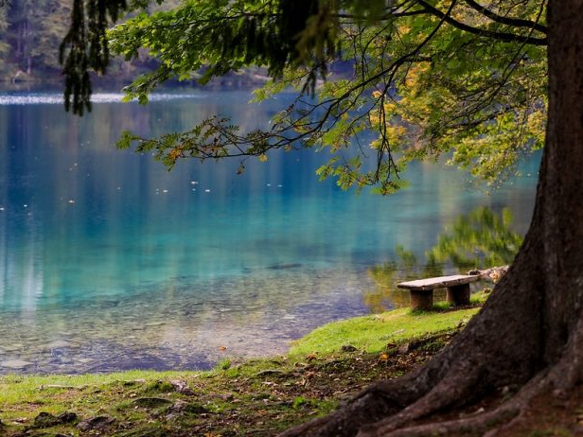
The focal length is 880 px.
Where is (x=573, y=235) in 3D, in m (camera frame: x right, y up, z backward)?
(1.70, -0.11, -5.32)

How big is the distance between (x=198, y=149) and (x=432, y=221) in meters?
24.1

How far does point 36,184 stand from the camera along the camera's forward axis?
139 feet

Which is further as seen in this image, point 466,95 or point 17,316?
point 17,316

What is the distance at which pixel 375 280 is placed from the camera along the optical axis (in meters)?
23.1

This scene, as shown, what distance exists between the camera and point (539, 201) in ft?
18.5

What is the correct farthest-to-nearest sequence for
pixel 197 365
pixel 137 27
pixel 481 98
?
1. pixel 197 365
2. pixel 481 98
3. pixel 137 27

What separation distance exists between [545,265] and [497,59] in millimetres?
5086

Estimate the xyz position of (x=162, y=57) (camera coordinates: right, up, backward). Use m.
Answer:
(-1.41, 1.76, -9.59)

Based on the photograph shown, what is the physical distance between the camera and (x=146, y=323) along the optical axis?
18900mm

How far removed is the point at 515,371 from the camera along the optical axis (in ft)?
18.0

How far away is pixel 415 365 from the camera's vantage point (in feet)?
31.3

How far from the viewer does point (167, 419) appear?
8389 millimetres

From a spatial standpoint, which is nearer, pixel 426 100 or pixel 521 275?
pixel 521 275

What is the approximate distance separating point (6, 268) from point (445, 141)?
50.5 feet

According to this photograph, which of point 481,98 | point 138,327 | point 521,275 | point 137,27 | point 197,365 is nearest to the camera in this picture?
point 521,275

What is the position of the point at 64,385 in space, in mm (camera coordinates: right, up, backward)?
(-3088, -2275, -11939)

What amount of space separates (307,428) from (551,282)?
5.97ft

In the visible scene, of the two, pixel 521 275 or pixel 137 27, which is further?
pixel 137 27

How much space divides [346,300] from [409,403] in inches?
598

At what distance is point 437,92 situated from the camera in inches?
522

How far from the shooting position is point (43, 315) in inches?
782

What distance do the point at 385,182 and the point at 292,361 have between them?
109 inches
